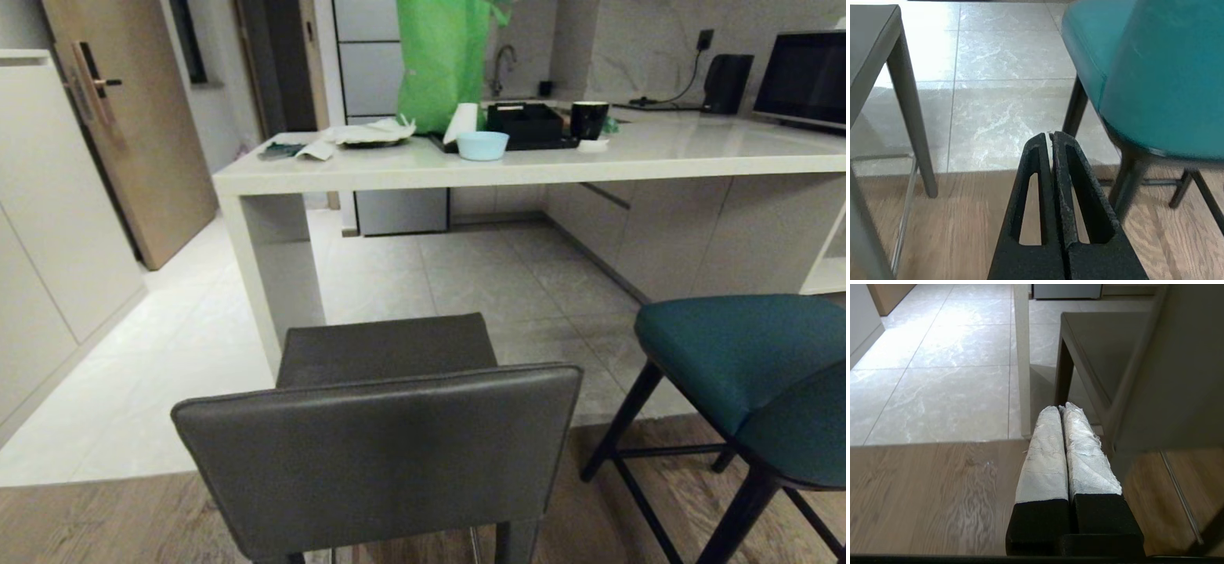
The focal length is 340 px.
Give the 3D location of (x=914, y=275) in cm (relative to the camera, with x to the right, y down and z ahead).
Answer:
(-30.5, 33.6, 82.2)

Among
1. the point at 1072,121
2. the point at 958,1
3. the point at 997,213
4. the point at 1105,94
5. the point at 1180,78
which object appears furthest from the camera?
the point at 958,1

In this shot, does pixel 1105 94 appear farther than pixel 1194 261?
No

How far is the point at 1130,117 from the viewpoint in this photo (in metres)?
0.390

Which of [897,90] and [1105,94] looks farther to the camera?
[897,90]

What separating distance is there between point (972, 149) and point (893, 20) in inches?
24.45

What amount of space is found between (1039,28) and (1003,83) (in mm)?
677

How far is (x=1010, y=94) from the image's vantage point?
4.876 ft

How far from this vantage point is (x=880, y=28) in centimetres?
56.7

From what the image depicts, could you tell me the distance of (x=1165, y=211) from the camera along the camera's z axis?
1.029m

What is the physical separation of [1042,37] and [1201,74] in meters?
1.746

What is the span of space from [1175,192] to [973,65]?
1103 millimetres

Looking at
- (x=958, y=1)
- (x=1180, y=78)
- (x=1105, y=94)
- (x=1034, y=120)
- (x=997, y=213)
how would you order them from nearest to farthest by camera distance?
(x=1180, y=78) → (x=1105, y=94) → (x=997, y=213) → (x=1034, y=120) → (x=958, y=1)

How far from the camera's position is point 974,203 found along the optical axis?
1009 millimetres

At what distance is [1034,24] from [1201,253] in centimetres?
163.8

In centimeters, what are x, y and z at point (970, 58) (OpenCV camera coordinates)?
(-33.7, -40.7, 171.7)

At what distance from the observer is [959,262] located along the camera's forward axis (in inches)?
33.82

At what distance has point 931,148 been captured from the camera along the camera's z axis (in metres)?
1.182

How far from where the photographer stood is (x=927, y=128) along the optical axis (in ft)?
4.150

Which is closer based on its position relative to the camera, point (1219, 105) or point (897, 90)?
point (1219, 105)

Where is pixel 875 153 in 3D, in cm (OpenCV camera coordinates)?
(-55.1, 4.5, 113.6)

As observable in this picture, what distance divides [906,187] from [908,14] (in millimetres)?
1492

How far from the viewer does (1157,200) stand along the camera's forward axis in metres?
1.061
